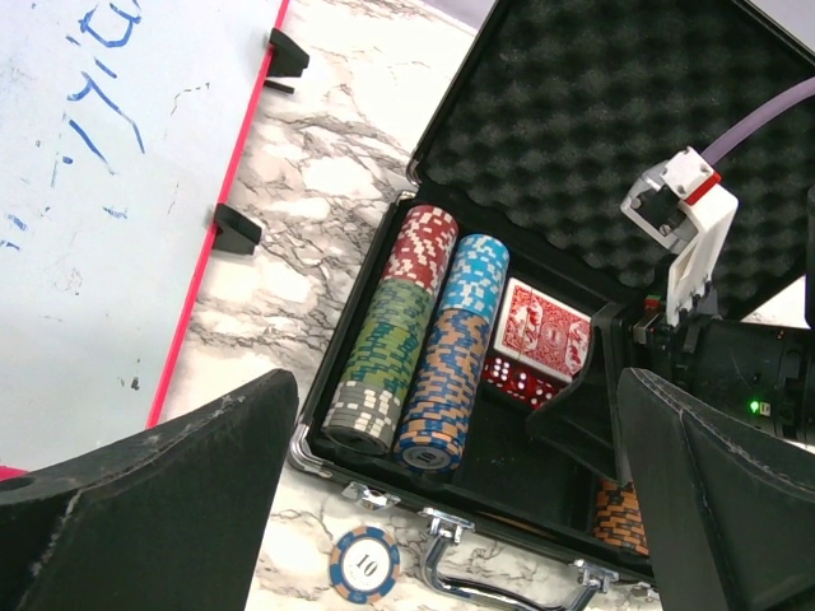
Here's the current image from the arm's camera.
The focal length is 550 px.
Q: Judging by the image, how wide do you think the red chip located at (423, 245) is, in centimeters? Round it.
A: 4 centimetres
Q: How far back from the lens is the red chip located at (423, 245), in centimeters? Round it.
A: 37 centimetres
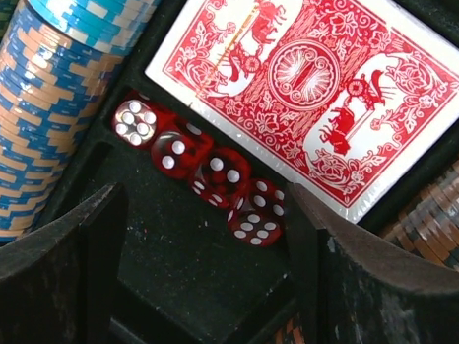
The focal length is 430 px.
Q: Judging by the image, how wide do you think the dice located at (218, 179) is, in centimeters? Round it.
A: 2 centimetres
Q: How far back from the lens is the dice located at (218, 179), in centimeters? Round it.
A: 15 centimetres
